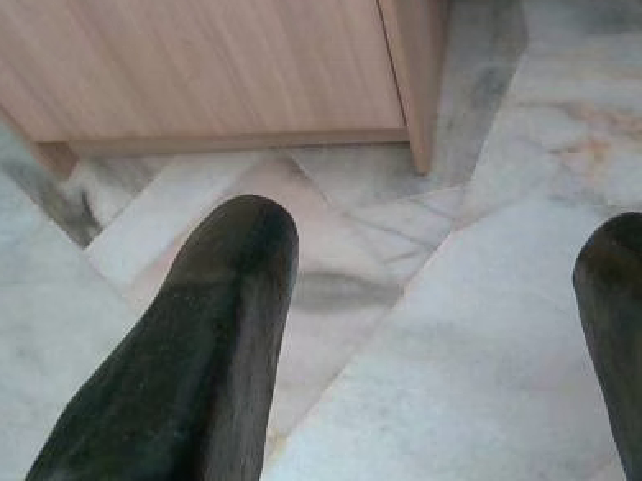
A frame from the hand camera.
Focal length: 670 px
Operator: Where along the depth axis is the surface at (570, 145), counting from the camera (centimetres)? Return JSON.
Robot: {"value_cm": 84}
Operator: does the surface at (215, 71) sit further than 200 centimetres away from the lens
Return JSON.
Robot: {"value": false}
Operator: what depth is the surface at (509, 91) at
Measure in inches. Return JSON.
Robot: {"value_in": 36}
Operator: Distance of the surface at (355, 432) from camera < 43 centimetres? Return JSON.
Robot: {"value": false}
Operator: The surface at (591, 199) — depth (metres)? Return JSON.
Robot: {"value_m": 0.79}
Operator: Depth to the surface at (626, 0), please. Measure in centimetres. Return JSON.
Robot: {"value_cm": 97}
